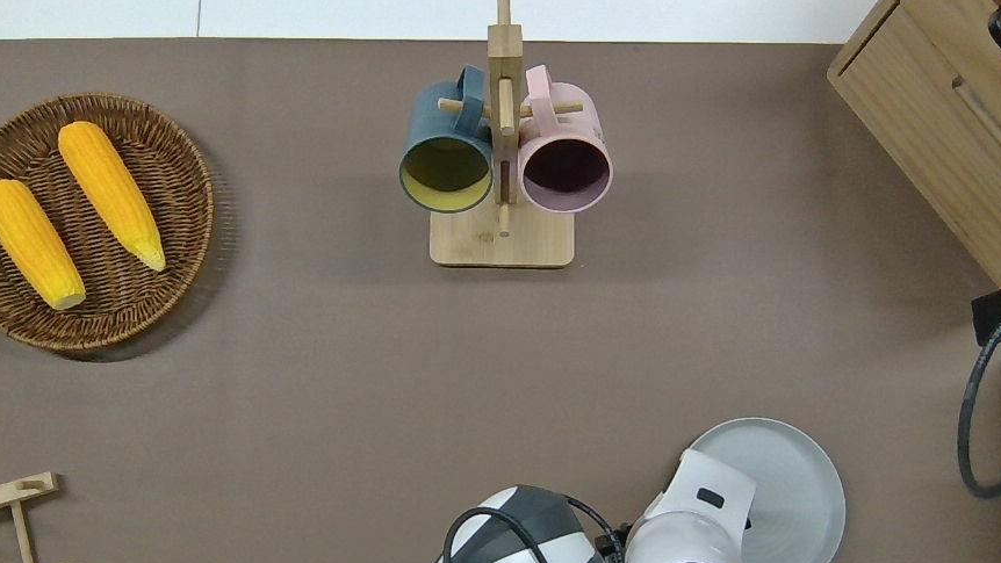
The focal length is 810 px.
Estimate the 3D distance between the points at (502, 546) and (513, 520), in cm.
1.9
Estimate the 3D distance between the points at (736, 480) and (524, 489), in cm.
18.1
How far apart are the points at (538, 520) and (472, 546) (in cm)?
4.9
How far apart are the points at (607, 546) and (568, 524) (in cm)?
19.7
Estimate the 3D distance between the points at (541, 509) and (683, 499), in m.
0.14
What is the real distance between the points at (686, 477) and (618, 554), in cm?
14.1
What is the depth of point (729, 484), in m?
0.64
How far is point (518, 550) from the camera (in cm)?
53.9
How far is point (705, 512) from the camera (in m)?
0.63
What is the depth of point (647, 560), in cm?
52.7
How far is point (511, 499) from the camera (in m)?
0.56
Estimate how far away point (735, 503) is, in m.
0.64
